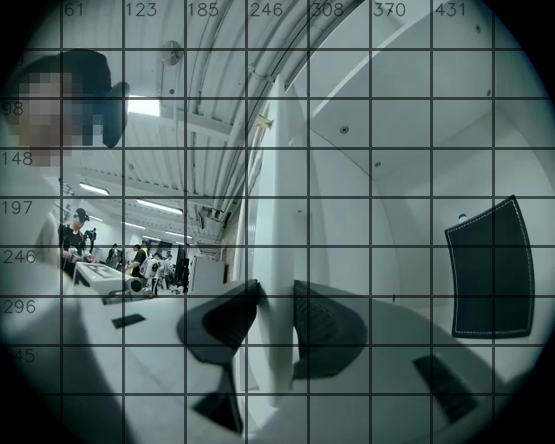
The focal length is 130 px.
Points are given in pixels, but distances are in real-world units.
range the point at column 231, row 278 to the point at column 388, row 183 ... 2080 mm
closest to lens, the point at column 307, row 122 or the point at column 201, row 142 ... the point at column 307, row 122
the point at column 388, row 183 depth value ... 260 mm
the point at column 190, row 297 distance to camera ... 57 mm
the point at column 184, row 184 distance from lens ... 2401 mm
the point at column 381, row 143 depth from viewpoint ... 189 mm
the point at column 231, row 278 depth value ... 1808 mm
